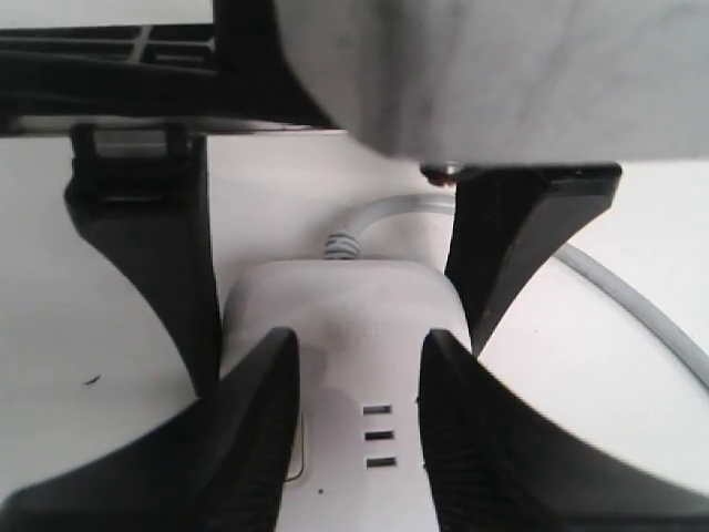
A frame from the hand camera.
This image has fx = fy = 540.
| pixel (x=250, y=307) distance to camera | 15.0 cm |
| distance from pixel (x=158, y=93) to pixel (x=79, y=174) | 2.4 cm |
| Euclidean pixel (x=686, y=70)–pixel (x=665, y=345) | 18.0 cm |
